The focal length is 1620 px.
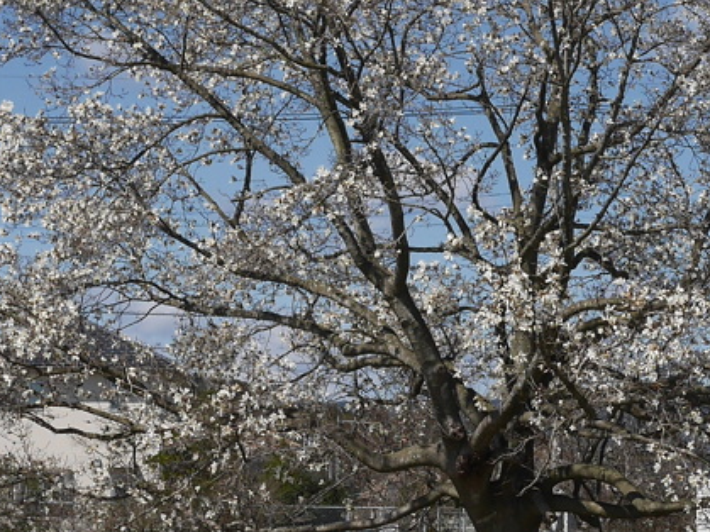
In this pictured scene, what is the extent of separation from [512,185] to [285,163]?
2.03 metres

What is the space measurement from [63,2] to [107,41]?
49cm

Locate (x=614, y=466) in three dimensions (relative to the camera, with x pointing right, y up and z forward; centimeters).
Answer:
(233, -180, 1452)

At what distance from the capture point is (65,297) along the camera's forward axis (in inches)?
530

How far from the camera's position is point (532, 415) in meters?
12.5

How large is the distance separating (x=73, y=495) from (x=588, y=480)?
4.52 m

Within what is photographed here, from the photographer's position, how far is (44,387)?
13895 millimetres

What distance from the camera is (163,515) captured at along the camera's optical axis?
13752mm

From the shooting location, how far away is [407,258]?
13728mm

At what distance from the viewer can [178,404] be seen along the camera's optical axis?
1337cm

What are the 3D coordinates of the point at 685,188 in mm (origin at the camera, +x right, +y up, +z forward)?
(2755, 643, 13392)

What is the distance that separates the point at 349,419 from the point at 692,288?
12.1ft

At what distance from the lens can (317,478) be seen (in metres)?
15.0

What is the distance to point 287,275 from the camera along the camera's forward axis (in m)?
13.5

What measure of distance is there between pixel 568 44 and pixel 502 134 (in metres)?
1.32

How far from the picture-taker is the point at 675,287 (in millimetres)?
11812

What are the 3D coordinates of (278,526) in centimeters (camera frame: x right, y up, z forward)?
(-66, -228, 1434)

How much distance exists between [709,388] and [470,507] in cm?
274
